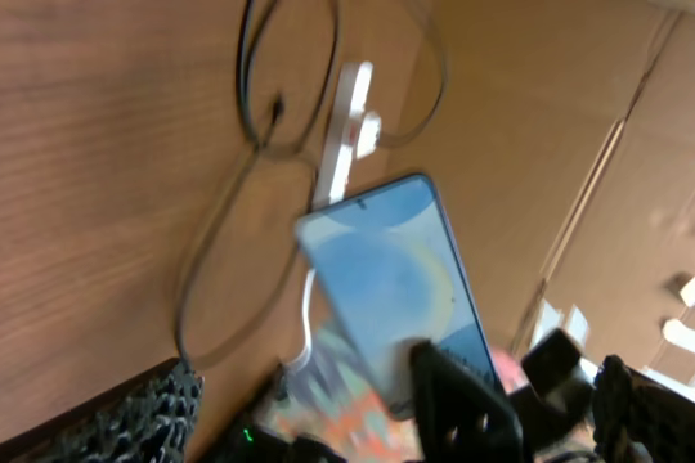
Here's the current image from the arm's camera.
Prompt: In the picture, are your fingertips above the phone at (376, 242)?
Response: no

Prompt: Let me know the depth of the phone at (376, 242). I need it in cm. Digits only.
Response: 23.2

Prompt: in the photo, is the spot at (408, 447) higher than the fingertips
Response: no

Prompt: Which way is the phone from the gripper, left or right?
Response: left

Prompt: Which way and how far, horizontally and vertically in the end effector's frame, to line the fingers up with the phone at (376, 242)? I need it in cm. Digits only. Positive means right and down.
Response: -1.3, 3.5

